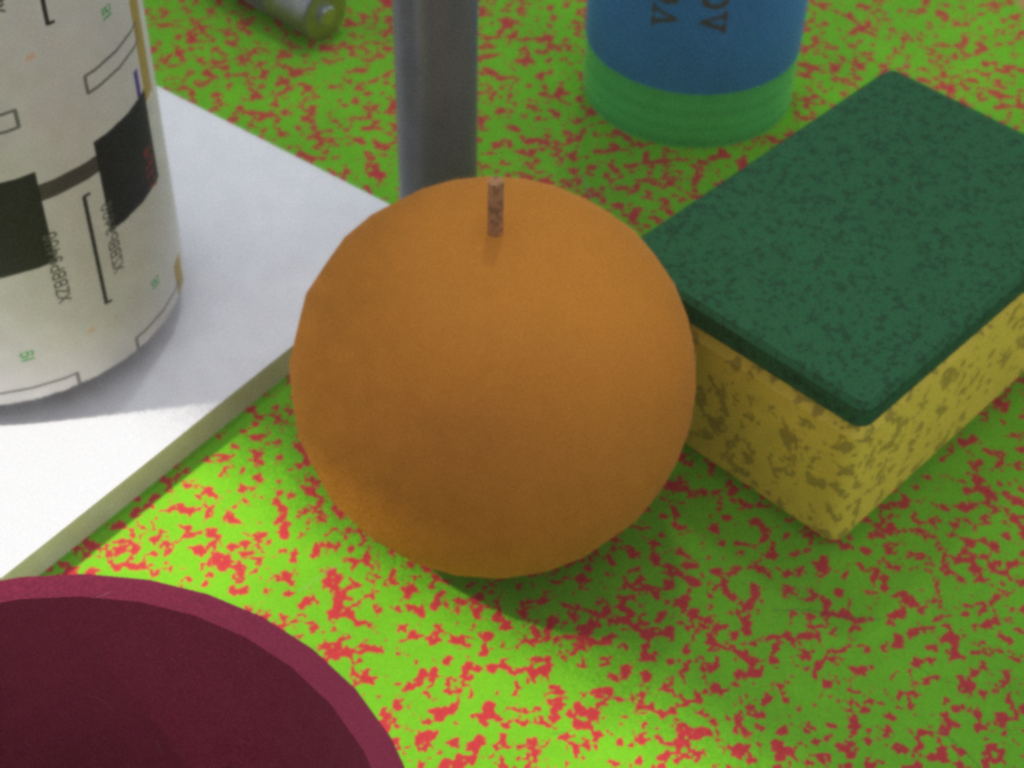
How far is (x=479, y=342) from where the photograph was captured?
9.71 inches

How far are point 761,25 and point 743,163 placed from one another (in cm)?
3.3

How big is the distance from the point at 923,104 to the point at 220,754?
8.38 inches

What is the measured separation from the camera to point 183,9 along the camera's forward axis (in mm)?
418

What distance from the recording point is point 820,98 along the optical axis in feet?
1.297

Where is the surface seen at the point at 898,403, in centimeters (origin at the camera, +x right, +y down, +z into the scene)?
(6.6, 0.3, 28.1)

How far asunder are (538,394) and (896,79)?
0.134 m

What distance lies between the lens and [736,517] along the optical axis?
0.985 feet

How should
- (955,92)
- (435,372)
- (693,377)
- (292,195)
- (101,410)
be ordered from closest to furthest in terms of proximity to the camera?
1. (435,372)
2. (693,377)
3. (101,410)
4. (292,195)
5. (955,92)

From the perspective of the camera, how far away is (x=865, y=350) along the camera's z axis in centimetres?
27.9

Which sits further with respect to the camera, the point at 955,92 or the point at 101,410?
the point at 955,92

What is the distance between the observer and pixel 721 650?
279mm

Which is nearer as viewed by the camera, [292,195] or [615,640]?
[615,640]

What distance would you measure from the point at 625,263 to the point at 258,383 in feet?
0.295

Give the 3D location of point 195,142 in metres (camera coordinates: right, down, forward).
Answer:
(-0.071, -0.054, 0.368)

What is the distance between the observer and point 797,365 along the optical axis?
0.908 feet

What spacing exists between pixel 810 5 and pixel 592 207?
0.593 feet

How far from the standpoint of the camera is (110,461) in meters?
0.299

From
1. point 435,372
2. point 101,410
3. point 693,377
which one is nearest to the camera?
point 435,372

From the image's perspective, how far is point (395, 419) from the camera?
25.0cm

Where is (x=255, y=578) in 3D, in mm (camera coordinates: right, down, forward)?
(-45, 34, 288)

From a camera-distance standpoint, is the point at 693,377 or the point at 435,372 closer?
the point at 435,372
